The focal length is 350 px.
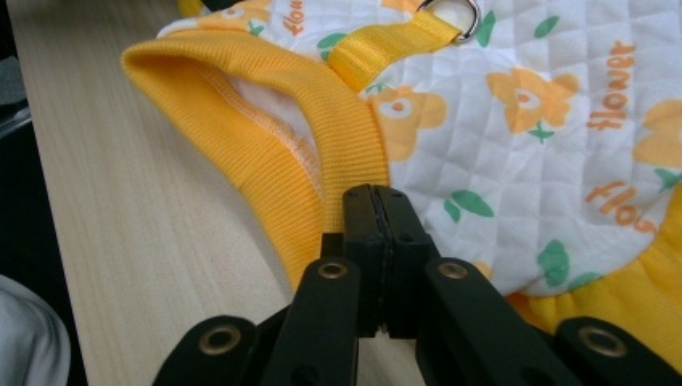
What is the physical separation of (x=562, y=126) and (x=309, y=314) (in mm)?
94

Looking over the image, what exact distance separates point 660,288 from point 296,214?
3.67 inches

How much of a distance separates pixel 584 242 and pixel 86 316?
0.540 feet

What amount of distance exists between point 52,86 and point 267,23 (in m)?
0.14

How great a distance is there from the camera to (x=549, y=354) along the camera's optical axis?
0.05 m

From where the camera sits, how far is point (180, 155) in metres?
0.15

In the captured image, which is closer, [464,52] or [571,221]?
[571,221]

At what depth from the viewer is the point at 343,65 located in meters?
0.11

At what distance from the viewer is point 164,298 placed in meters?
0.13

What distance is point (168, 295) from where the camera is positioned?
126mm

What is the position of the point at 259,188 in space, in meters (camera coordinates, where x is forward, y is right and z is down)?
(0.098, -0.023, -0.001)

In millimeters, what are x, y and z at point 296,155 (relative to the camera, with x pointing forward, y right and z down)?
(100, -12, -11)

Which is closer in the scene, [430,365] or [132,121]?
[430,365]

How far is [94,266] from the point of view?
5.31 inches

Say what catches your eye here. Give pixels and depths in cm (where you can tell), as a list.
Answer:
- metal ring (452, 16)
- ribbed orange collar (274, 137): 10.3 cm

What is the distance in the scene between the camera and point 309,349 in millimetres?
49

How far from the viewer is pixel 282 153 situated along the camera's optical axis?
0.10m
